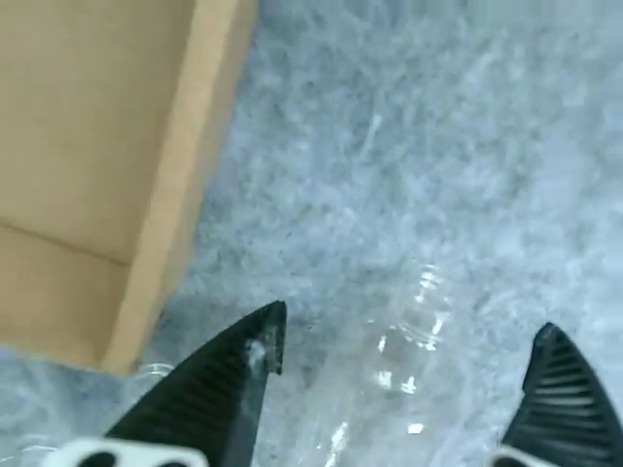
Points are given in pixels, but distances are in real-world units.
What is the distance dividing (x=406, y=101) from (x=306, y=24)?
31mm

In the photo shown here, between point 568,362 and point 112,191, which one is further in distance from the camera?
point 112,191

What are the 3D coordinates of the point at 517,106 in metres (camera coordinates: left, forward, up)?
(-0.049, 0.111, 0.032)

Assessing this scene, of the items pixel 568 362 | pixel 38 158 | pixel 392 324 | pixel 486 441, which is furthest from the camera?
pixel 486 441

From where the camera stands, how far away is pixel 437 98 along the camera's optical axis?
111 millimetres

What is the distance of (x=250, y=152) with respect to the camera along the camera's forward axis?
0.12 meters

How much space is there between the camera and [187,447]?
79 mm

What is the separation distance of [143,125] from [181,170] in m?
0.05

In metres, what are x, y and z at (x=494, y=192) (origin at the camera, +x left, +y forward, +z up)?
(-0.047, 0.121, 0.012)

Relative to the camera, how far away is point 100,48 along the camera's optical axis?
107mm

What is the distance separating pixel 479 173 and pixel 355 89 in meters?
0.04

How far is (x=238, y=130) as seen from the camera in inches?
4.57

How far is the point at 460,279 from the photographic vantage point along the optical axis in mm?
133

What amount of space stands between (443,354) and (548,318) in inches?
1.35

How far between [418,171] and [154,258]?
0.233 feet

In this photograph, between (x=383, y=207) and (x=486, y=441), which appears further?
(x=486, y=441)

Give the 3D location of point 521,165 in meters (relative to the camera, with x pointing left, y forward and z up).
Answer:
(-0.053, 0.117, 0.018)

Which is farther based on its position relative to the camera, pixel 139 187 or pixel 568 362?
pixel 139 187

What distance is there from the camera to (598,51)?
0.345 ft

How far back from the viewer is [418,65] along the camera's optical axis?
108 millimetres

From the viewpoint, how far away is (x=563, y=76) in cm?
10.8

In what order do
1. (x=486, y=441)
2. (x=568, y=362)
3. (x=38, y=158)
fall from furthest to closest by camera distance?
1. (x=486, y=441)
2. (x=38, y=158)
3. (x=568, y=362)

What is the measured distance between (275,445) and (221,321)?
0.06 metres
